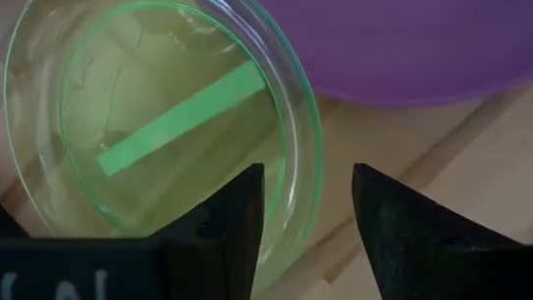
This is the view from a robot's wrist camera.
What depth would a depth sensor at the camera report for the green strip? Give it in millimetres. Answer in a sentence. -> It's 156 millimetres away.
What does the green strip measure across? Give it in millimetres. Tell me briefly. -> About 14 millimetres.
